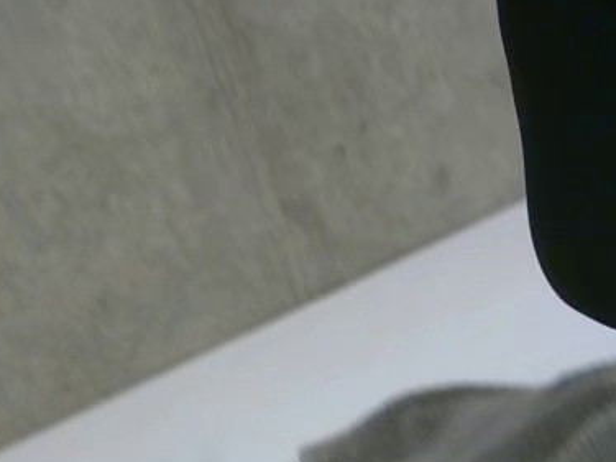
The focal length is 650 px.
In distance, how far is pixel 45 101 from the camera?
2.019ft

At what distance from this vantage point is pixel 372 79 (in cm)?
74.4

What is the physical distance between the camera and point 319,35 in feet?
2.33

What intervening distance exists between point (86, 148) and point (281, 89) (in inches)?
8.69

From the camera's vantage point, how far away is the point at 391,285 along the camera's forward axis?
73.3 centimetres

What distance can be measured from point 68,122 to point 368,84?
0.34 meters

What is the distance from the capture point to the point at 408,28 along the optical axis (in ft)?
2.46

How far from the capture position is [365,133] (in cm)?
75.3

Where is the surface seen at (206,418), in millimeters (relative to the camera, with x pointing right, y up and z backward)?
(-93, -169, -595)

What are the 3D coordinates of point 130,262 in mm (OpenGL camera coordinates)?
(-188, -33, -676)

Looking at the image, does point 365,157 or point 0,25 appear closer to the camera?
point 0,25

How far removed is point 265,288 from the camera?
73.8cm

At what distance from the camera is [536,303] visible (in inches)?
24.01

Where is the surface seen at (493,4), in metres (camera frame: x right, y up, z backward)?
(0.228, 0.280, -0.791)

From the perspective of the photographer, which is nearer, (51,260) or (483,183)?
(51,260)

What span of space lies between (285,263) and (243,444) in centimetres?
24.4

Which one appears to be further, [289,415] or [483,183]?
[483,183]

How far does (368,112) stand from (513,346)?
1.038ft

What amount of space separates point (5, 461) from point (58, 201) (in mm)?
262

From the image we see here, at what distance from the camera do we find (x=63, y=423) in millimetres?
668

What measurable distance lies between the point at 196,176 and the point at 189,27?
15.9 centimetres
